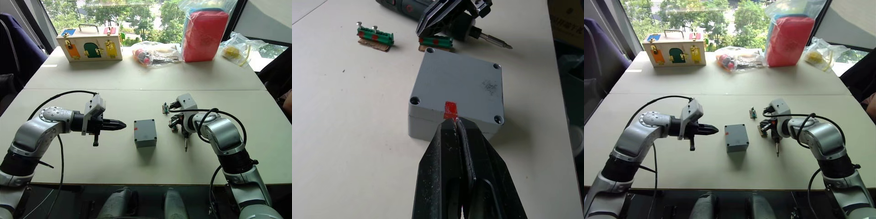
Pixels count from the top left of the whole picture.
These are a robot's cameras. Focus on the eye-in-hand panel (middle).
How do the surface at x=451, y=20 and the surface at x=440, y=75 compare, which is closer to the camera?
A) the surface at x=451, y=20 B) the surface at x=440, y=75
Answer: B)
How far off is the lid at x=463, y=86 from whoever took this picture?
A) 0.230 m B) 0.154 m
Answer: B)
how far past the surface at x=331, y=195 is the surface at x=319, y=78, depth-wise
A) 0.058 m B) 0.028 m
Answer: A)
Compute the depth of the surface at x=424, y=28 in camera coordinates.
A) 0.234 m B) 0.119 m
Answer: A)
